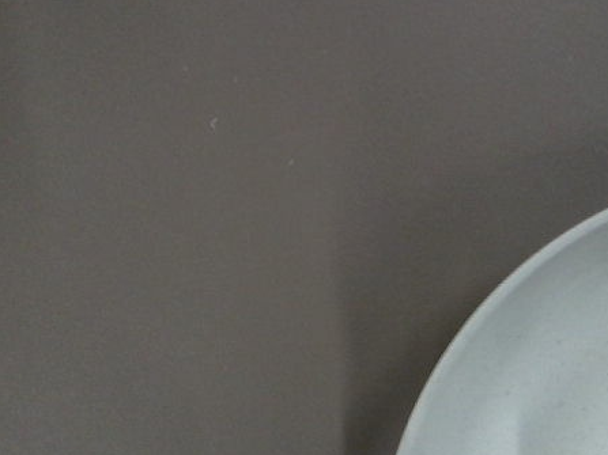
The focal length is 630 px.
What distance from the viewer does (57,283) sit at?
17.9 centimetres

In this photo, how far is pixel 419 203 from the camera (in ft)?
0.59

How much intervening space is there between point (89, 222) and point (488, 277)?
11.4 centimetres

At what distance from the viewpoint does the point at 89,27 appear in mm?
179

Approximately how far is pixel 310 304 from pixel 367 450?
0.04 metres

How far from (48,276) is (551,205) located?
0.470 feet

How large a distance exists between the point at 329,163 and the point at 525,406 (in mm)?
89

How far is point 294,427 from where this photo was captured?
17.9 centimetres

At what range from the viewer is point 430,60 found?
0.18 metres

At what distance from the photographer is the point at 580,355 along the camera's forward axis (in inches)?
6.96

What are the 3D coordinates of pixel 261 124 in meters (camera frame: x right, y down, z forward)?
(-0.012, -0.029, 0.179)

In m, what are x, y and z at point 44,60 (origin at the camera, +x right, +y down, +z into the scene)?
(-0.071, -0.046, 0.179)

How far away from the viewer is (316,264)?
17.9 centimetres

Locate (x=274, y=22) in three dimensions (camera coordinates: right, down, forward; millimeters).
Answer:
(-8, -58, 179)

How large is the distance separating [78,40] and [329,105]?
0.07 m

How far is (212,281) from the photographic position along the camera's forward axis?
7.04 inches

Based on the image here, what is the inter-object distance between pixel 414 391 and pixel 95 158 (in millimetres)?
111

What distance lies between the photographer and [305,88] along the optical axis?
179mm
